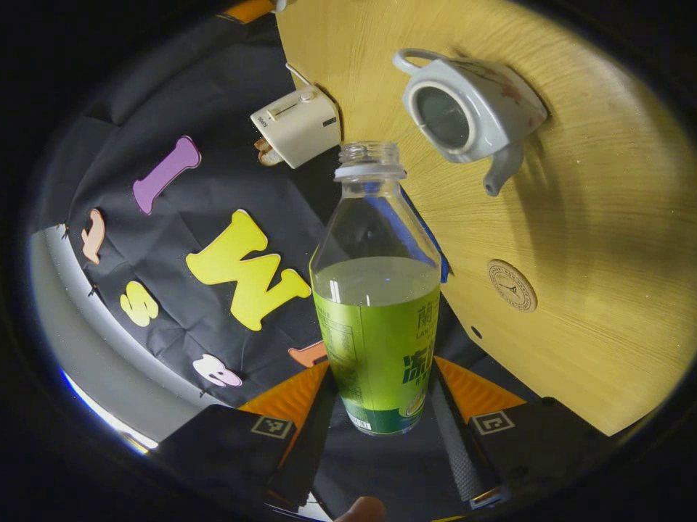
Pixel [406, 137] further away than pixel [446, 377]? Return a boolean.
true
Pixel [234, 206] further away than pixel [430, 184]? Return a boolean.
true
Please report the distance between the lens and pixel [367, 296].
approximately 8.4 cm
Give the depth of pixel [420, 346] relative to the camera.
approximately 9.3 cm
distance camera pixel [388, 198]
approximately 9.3 cm
